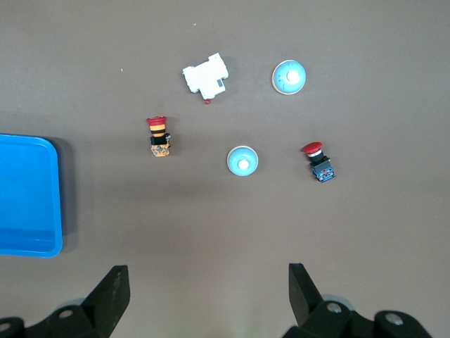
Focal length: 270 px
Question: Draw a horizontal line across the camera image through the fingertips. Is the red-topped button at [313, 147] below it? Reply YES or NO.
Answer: NO.

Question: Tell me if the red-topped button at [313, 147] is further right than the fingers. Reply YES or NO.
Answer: YES

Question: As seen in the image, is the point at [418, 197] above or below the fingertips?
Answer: The point at [418, 197] appears above the fingertips in the image.

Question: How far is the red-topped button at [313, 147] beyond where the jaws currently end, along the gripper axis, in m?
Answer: Roughly 0.381 m ahead of the tips.

